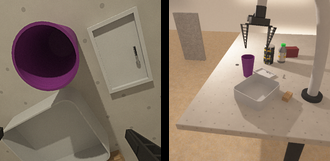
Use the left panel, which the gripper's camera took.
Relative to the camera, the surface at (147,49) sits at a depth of 275 millimeters.
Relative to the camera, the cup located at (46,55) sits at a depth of 253 millimeters.
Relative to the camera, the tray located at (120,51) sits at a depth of 275 millimeters.
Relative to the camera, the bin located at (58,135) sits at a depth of 346 millimeters.
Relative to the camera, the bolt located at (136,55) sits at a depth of 271 millimeters.
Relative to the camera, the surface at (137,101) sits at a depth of 308 millimeters.
